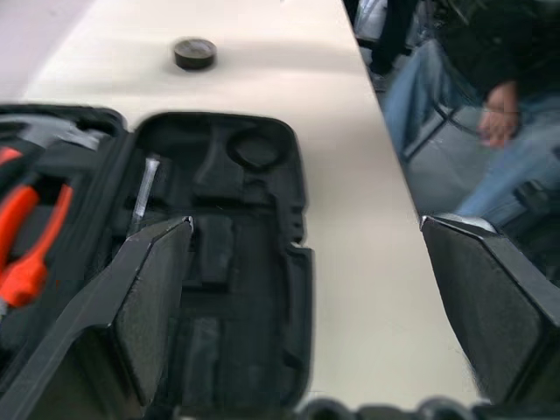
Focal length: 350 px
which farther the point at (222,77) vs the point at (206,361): the point at (222,77)
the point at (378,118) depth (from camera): 37.4 cm
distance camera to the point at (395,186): 30.9 cm
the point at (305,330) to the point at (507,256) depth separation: 12.3 cm
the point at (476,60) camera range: 87.1 cm
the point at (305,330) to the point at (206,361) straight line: 5.6 cm
